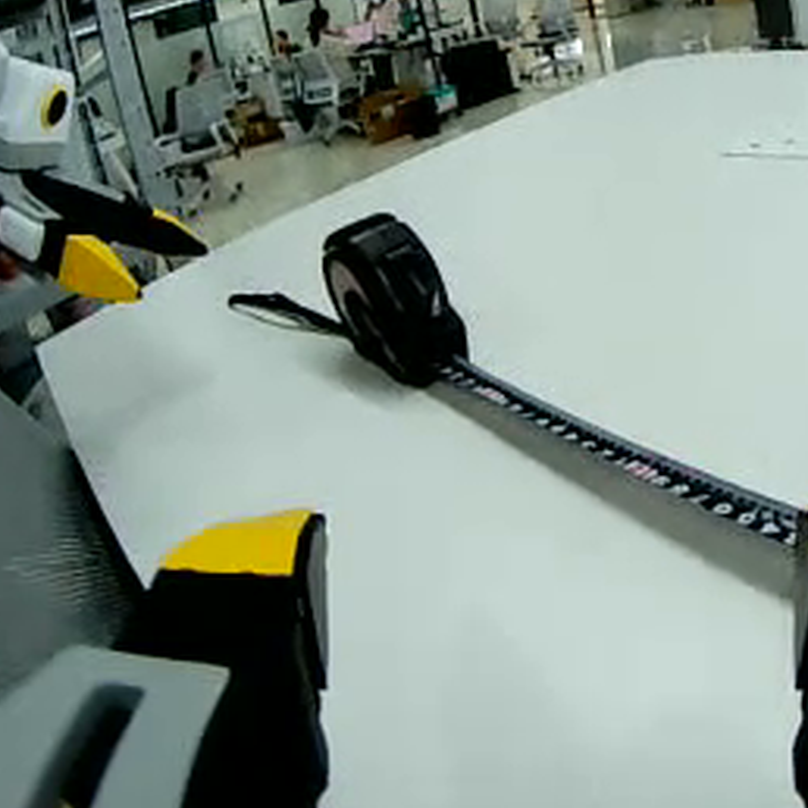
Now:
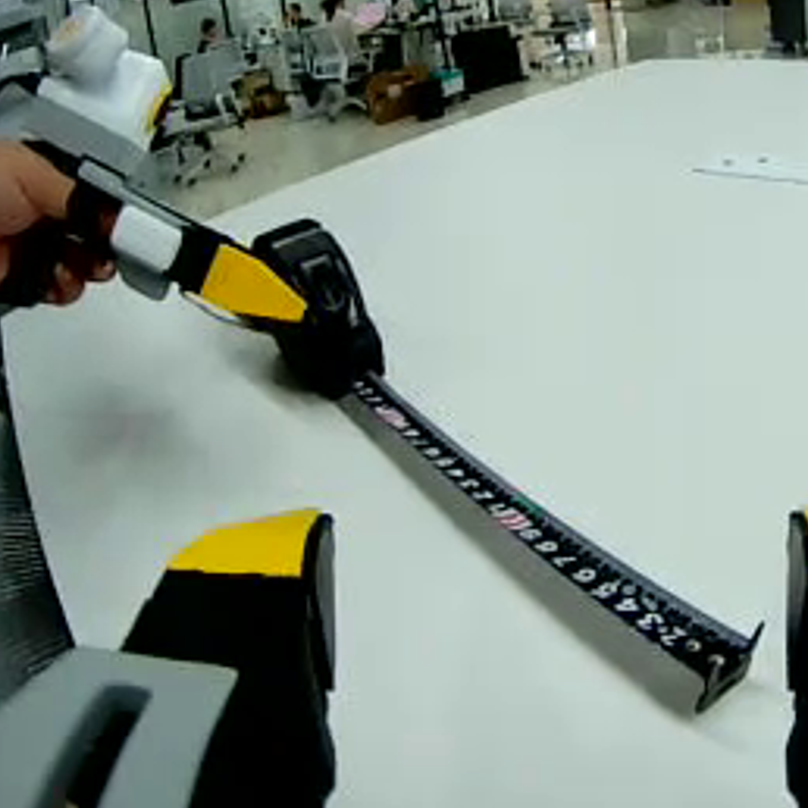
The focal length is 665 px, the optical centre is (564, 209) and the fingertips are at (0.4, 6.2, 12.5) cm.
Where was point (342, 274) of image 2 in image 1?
[426, 261]
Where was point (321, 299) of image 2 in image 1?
[408, 286]
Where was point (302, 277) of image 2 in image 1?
[386, 267]
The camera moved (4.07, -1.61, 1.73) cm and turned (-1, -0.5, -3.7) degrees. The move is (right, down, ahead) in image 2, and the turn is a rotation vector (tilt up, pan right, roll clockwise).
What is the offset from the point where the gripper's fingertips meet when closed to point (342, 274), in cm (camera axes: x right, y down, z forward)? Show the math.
Match in image 1: (426, 261)
Lens distortion: too large to triangulate
Estimated depth ≈ 33.6 cm
Right of the camera ≈ -11.7 cm
Down from the camera ≈ 3.4 cm
Offset = (right, down, depth) - fingertips = (-11.7, 3.4, 33.6) - (0.4, 6.2, 12.5) = (-12.1, -2.8, 21.1) cm
If I closed now, would that point be between the fingertips? no
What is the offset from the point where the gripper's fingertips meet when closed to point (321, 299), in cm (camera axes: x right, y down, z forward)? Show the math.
Match in image 1: (408, 286)
Lens distortion: too large to triangulate
Estimated depth ≈ 32.3 cm
Right of the camera ≈ -12.5 cm
Down from the camera ≈ 4.6 cm
Offset = (right, down, depth) - fingertips = (-12.5, 4.6, 32.3) - (0.4, 6.2, 12.5) = (-12.9, -1.6, 19.8) cm
If I closed now, would that point be between the fingertips? no
